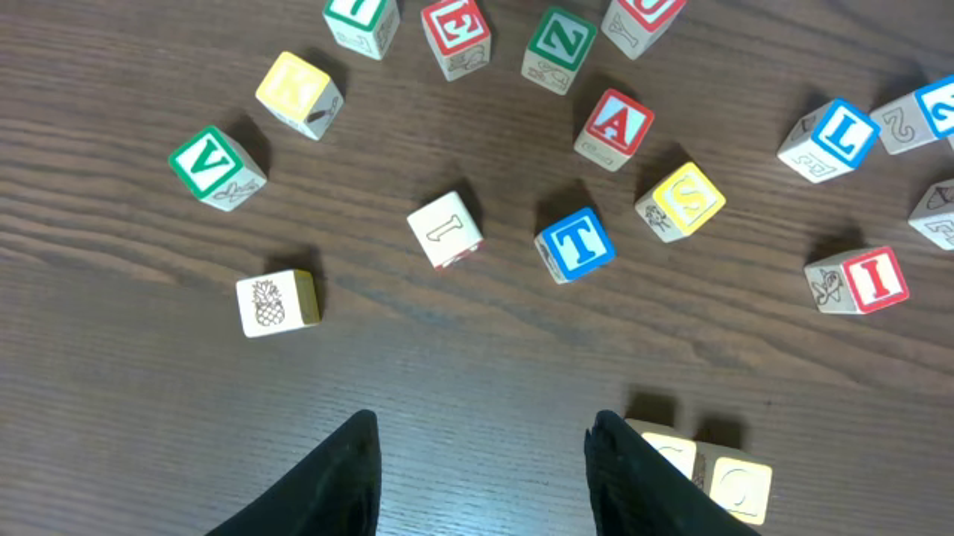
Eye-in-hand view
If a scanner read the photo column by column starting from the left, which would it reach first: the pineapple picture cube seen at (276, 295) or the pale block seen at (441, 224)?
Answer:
the pineapple picture cube
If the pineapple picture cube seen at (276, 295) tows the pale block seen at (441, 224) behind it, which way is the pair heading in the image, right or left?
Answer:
left
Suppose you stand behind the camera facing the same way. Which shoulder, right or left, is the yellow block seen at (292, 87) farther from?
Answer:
right
